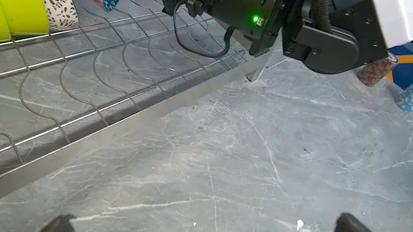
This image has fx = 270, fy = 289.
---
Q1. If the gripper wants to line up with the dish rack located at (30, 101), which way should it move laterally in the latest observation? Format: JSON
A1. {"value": "left"}

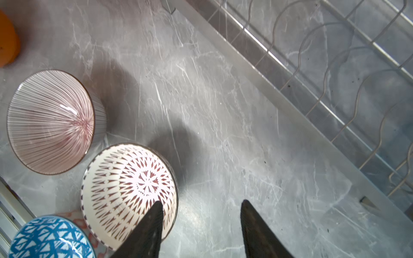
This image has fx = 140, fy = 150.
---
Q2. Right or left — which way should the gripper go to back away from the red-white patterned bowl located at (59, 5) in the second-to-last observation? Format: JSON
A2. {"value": "right"}

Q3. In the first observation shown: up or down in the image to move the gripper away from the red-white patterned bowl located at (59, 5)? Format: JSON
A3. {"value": "down"}

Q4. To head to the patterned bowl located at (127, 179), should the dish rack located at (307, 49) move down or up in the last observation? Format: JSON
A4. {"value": "down"}

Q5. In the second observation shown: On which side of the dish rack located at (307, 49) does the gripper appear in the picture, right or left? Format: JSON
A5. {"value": "left"}

